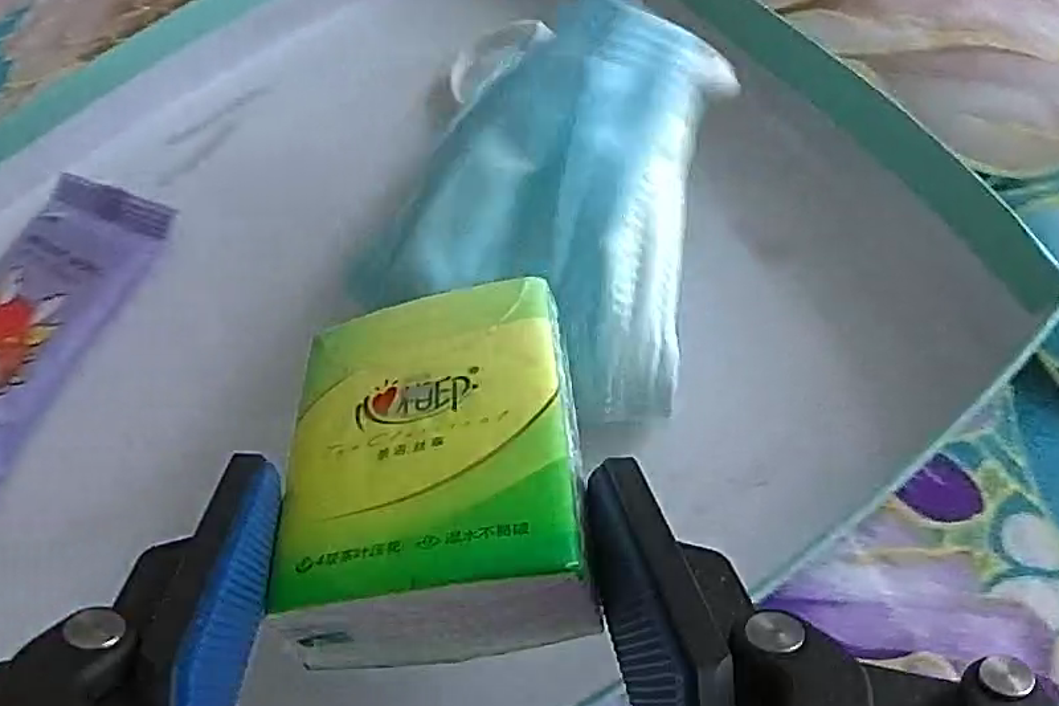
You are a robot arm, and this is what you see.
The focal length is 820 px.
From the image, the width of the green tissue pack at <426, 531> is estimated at 0.043 m.
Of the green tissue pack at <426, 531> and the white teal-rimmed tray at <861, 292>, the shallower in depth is the green tissue pack.
